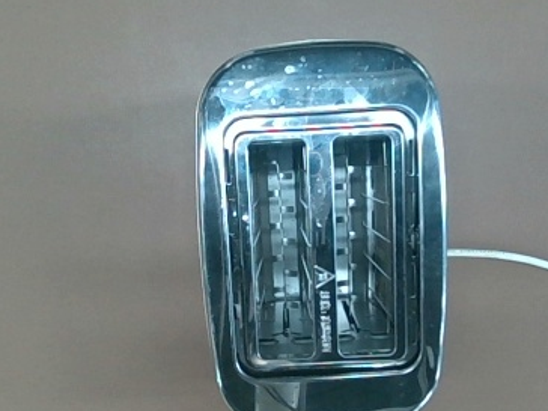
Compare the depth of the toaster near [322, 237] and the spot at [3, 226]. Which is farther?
The spot at [3, 226].
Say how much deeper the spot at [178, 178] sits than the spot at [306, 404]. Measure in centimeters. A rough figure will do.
17 centimetres.
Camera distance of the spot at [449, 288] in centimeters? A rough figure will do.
55 centimetres.
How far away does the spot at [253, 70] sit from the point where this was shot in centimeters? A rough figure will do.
36 centimetres.
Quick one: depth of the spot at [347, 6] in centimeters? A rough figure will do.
53 centimetres.
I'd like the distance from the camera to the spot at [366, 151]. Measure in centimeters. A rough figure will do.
39 centimetres.
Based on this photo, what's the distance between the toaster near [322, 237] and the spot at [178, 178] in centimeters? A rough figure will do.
22 centimetres.
